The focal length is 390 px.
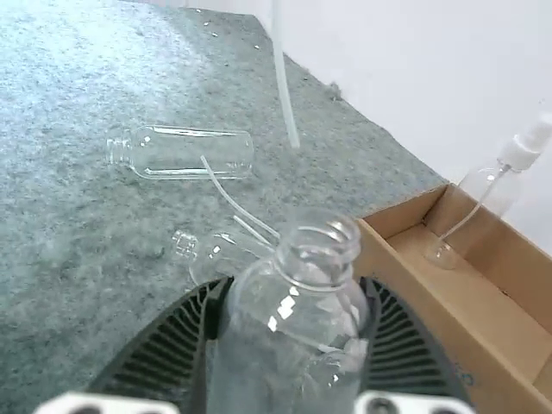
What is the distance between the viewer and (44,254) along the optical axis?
0.754 feet

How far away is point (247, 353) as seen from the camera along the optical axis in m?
0.108

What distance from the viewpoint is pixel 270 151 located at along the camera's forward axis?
1.313 feet

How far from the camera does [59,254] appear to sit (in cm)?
23.3

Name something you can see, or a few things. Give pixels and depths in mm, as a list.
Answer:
- box wall (405, 274): 242 mm

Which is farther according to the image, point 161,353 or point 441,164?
point 441,164

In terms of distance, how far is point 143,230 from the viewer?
0.267m

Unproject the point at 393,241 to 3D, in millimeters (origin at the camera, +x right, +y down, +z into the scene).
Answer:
(98, 31, 350)

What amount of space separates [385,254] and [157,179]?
18.4cm

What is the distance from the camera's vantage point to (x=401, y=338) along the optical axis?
3.79 inches

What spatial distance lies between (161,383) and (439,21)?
0.501 m

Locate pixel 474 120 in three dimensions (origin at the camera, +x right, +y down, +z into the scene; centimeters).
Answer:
(22.0, -10.1, 45.3)

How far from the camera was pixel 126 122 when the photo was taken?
35.4cm

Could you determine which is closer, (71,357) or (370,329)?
(370,329)

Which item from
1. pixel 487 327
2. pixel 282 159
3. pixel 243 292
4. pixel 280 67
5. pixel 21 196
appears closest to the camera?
pixel 243 292

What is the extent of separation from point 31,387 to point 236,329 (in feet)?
0.432

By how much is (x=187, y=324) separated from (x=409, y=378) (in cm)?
5.5

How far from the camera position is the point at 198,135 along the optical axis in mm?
377
